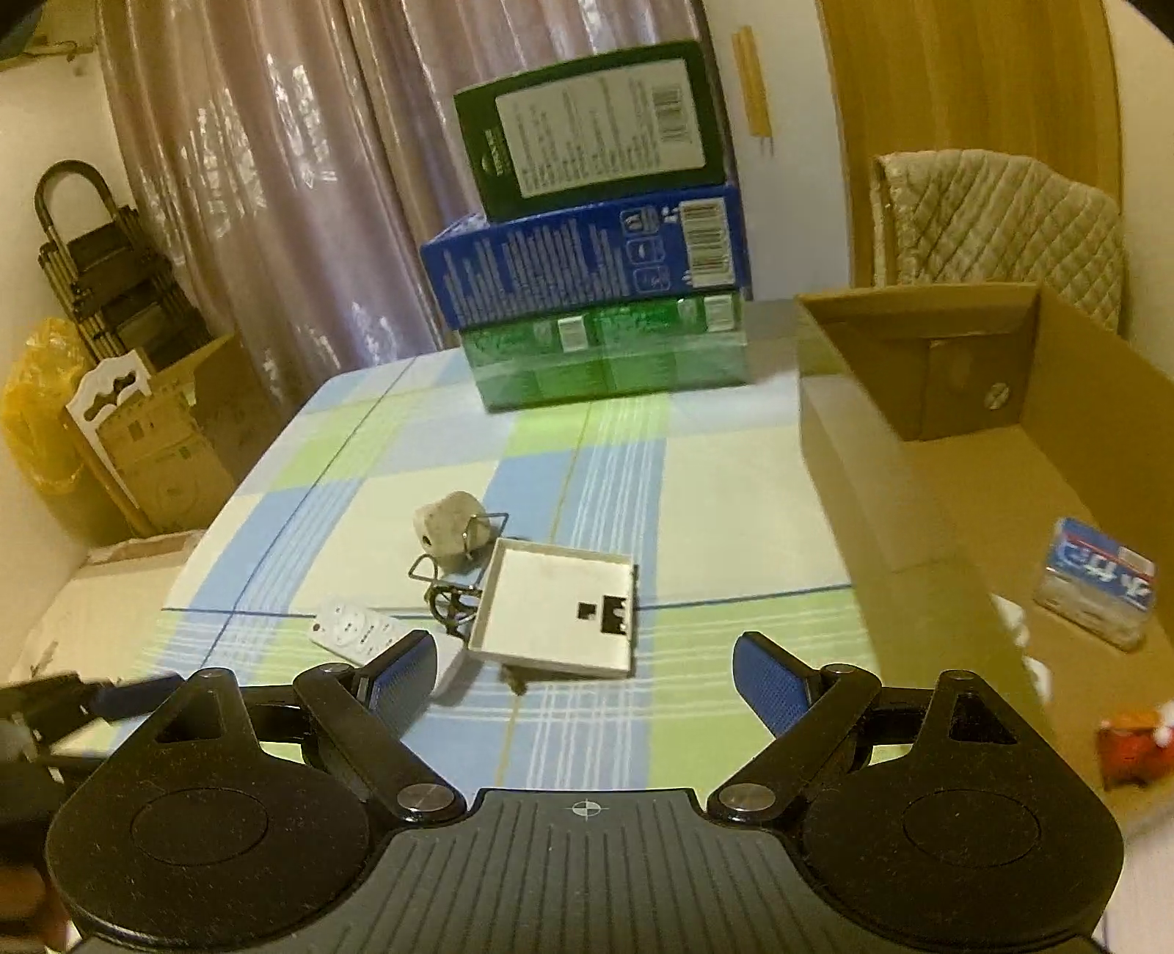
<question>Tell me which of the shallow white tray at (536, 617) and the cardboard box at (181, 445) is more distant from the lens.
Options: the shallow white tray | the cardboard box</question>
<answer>the cardboard box</answer>
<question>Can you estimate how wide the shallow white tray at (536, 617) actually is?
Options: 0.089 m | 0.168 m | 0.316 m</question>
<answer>0.089 m</answer>
